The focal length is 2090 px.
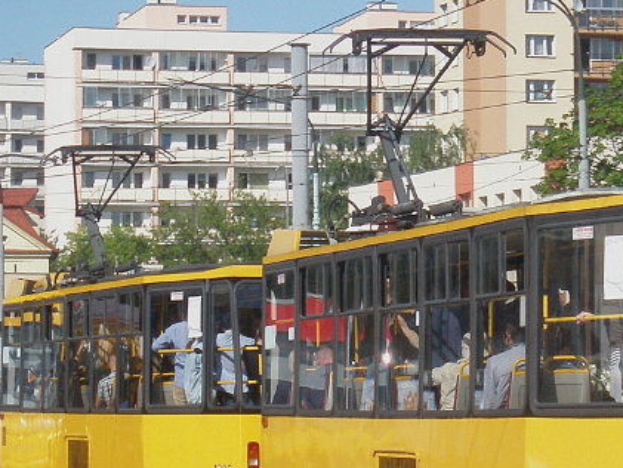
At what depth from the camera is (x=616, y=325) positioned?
1192cm

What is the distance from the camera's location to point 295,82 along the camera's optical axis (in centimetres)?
3233

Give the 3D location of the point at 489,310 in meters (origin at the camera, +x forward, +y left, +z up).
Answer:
(13.27, -1.13, -0.49)

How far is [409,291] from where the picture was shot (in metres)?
14.6

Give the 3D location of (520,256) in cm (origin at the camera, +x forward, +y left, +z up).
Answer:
(1288, -129, -14)

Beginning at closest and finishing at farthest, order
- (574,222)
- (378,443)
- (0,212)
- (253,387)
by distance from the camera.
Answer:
1. (574,222)
2. (378,443)
3. (253,387)
4. (0,212)

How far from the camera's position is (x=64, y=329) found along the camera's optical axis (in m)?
23.4

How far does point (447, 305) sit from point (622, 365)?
2.29 meters

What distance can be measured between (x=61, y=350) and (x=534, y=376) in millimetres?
11627

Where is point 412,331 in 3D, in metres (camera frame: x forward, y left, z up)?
(14.48, -0.70, -0.67)

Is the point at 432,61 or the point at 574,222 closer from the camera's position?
the point at 574,222

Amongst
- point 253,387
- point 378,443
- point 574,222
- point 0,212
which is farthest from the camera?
point 0,212

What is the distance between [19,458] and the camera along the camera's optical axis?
25136 mm

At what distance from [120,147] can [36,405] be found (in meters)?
3.49

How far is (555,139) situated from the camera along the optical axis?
46.9 meters

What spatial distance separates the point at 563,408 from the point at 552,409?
0.10m

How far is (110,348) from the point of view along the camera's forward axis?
2176 cm

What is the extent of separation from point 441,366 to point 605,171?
31703 mm

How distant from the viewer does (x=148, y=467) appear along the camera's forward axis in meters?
20.4

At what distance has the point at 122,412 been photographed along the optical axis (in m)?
21.2

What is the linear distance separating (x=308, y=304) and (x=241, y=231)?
190 ft

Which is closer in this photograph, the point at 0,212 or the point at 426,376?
the point at 426,376

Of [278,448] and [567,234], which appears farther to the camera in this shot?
[278,448]
